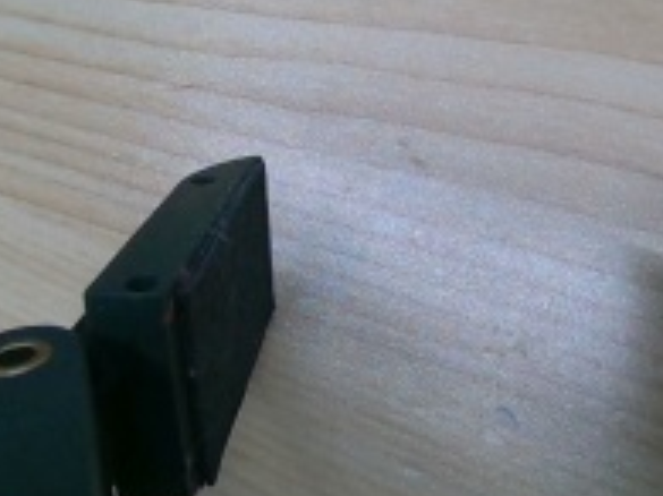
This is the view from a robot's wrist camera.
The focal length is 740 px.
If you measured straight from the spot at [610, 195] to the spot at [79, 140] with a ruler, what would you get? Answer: ~84mm
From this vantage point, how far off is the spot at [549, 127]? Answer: ~115mm
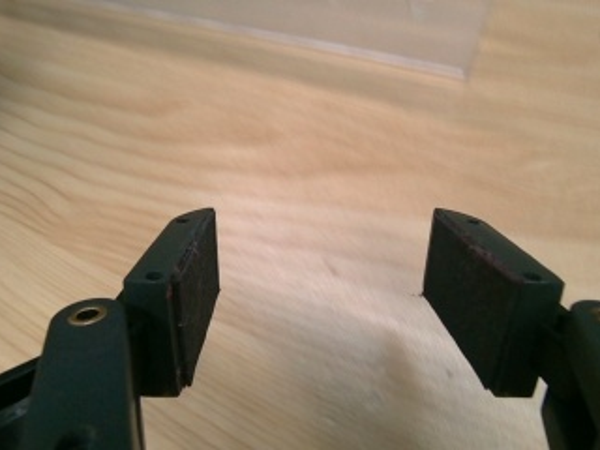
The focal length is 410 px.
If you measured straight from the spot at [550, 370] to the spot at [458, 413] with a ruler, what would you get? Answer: ~47mm
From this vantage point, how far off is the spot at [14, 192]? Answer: ~162mm
